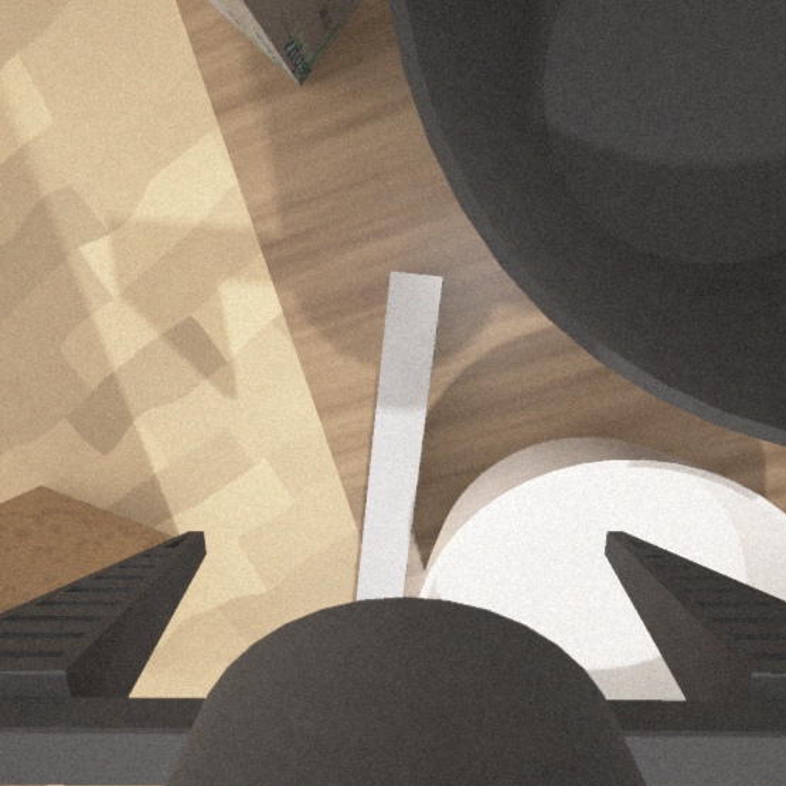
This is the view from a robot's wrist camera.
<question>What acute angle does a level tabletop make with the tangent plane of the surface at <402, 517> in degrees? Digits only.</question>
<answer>0</answer>
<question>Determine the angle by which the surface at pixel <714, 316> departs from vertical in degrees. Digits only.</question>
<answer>29</answer>
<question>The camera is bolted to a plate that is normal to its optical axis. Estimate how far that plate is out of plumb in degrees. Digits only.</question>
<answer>78</answer>
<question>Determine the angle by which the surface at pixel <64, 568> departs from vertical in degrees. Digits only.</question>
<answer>0</answer>
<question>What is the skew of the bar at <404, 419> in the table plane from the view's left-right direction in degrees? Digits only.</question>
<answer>84</answer>
